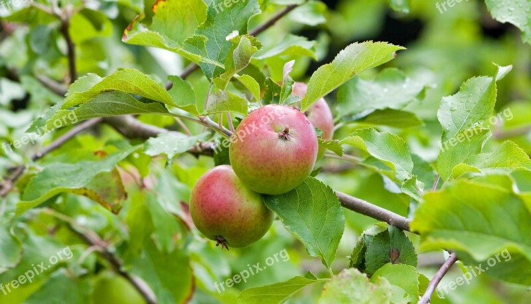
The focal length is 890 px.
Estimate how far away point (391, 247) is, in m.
0.556
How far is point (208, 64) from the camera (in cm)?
57.3
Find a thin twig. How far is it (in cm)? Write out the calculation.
Position in the image: (252, 33)
Edges: (166, 85), (299, 4)
Size in the image = √((299 − 166)² + (85 − 4)²) = 156 px
Actual size ≈ 13.8 cm
Depth = focal length × actual size / size in the image = 890 × 13.8 / 156 = 78.7 cm
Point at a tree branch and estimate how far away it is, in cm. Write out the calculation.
Position in the image: (151, 131)
Edges: (103, 119), (213, 151)
Size in the image = √((213 − 103)² + (151 − 119)²) = 115 px
Actual size ≈ 9.3 cm
Depth = focal length × actual size / size in the image = 890 × 9.3 / 115 = 72.0 cm
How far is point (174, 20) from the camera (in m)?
0.616
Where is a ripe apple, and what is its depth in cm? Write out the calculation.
Position in the image: (273, 149)
Edges: (245, 184), (303, 113)
Size in the image = √((303 − 245)² + (184 − 113)²) = 92 px
Actual size ≈ 5.5 cm
Depth = focal length × actual size / size in the image = 890 × 5.5 / 92 = 53.2 cm
